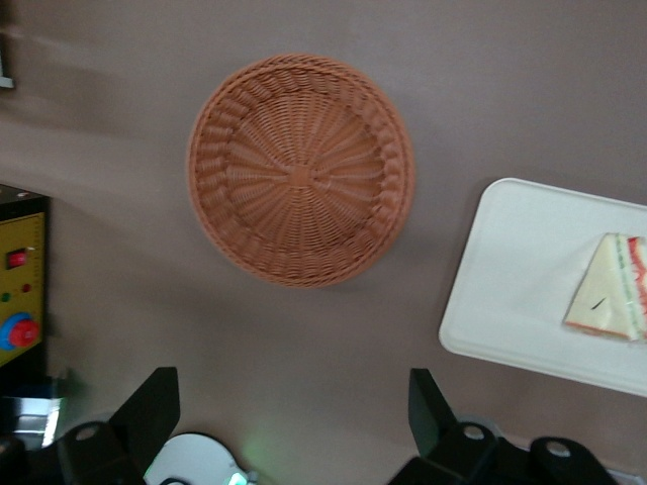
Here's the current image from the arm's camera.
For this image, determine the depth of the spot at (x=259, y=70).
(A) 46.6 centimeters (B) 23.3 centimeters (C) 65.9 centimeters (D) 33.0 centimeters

A

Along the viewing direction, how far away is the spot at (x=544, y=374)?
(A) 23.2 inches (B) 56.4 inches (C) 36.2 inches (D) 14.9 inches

A

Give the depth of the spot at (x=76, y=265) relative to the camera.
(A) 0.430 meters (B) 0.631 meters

B

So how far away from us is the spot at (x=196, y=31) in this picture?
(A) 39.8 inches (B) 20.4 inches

B

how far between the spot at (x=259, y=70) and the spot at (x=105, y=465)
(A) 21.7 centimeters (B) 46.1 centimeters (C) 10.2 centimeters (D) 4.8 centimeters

B

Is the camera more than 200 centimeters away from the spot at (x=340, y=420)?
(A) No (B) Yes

A

